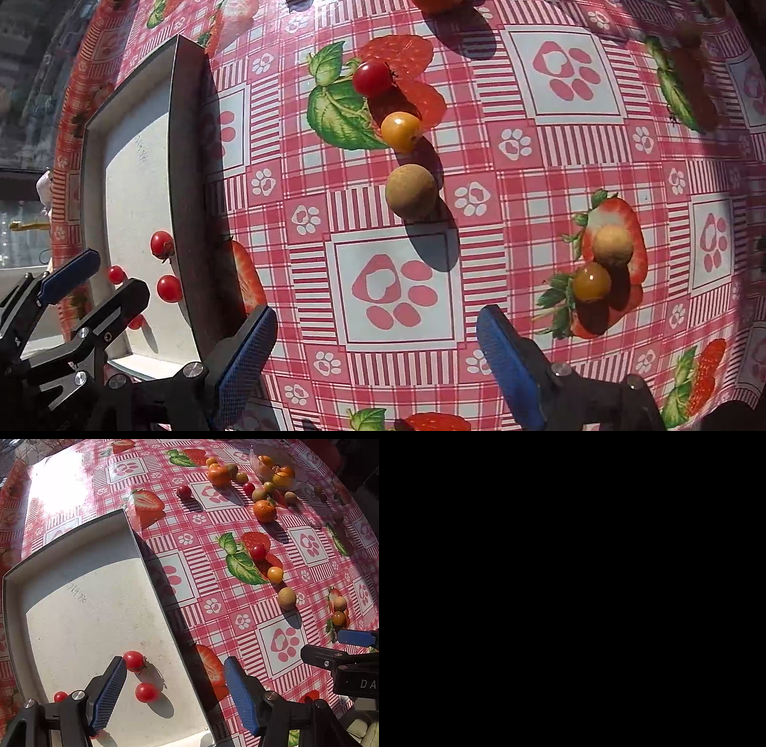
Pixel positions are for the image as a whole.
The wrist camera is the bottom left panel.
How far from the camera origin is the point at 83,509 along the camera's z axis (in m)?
0.239

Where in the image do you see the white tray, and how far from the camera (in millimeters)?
[79, 593], 195 millimeters

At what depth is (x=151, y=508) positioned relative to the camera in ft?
0.802

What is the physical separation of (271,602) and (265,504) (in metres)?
0.143

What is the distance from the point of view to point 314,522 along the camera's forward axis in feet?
0.898

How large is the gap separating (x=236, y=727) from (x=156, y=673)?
4.78 inches

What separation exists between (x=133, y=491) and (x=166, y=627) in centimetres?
21.9

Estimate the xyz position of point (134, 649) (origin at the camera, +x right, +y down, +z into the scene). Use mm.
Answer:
(-59, 61, 185)

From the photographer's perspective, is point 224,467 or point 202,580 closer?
point 202,580

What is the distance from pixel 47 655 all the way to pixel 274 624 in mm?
294

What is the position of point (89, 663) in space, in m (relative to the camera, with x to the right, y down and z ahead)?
(-0.114, 0.078, 0.174)

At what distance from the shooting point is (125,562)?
8.33 inches

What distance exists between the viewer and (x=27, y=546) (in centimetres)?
21.3

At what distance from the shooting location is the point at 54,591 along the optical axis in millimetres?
192

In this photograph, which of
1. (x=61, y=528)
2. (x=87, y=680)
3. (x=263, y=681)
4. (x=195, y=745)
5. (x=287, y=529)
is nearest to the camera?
(x=195, y=745)

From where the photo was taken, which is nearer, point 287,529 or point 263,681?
point 263,681

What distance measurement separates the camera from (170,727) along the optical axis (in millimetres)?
164

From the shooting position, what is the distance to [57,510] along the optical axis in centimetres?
23.7
